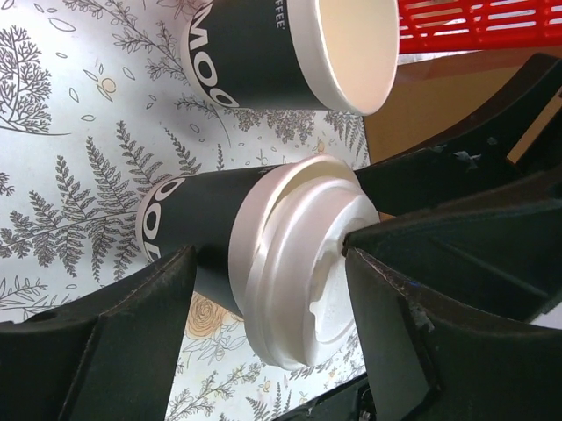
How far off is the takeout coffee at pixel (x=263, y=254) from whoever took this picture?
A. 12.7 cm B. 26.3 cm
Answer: A
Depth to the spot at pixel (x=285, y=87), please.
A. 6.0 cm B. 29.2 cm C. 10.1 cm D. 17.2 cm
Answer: D
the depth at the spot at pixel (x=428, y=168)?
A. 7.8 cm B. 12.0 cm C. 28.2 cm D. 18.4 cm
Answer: D
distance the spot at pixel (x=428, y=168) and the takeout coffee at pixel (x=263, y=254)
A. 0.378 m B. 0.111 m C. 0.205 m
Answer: B
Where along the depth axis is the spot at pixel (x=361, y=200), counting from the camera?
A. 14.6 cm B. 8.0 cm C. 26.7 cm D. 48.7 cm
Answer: A
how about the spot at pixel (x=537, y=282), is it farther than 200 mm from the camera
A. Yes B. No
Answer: B
